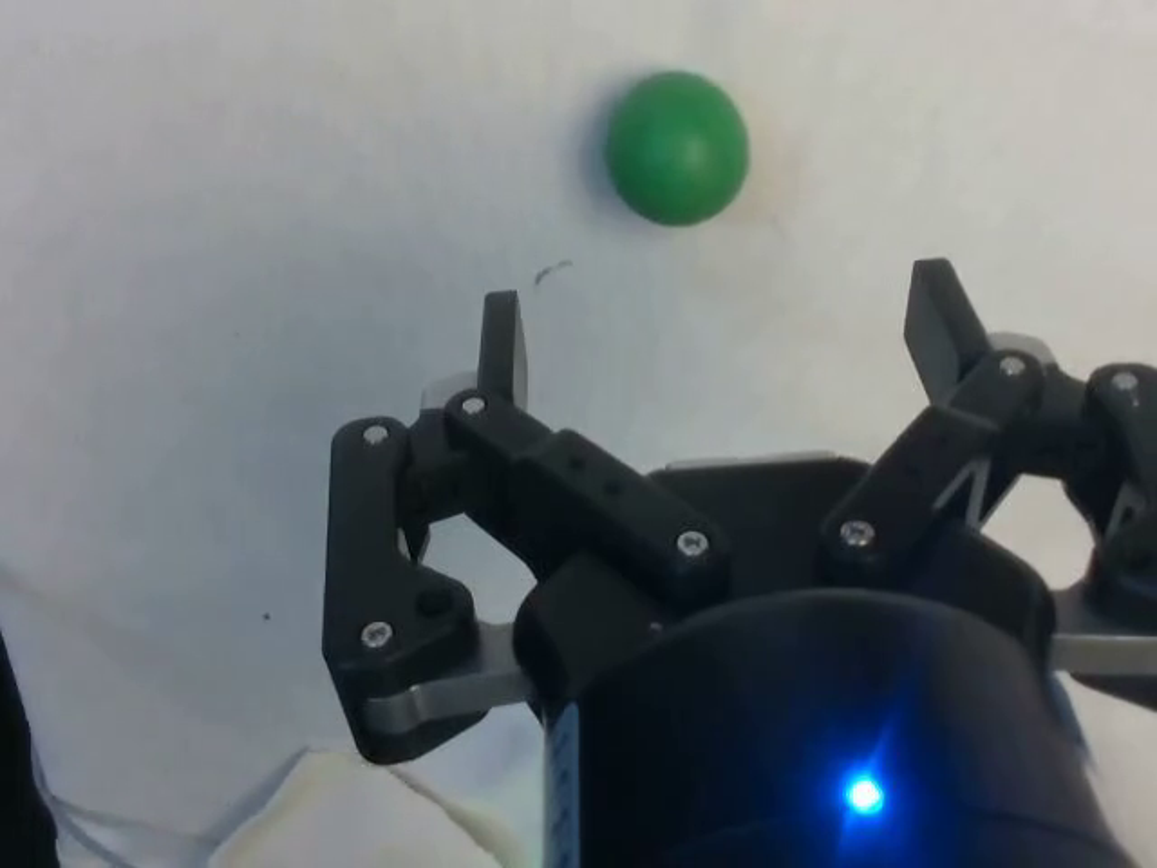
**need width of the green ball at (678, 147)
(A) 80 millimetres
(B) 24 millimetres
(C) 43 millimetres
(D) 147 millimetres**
C

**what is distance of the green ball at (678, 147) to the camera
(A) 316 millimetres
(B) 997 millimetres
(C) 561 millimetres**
A

